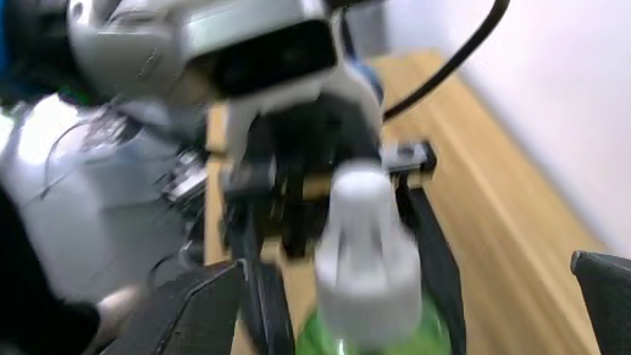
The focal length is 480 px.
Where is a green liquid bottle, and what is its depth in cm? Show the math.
Position in the image: (372, 350)
Edges: (303, 328), (421, 295)
Size in the image = √((421 − 303)² + (328 − 295)²) = 123 px
Real size ≈ 3.4 cm
Depth = focal length × real size / size in the image = 480 × 3.4 / 123 = 13.3 cm
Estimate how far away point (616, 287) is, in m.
0.088
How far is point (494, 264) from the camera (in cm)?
38.1
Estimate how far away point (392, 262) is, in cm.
11.9
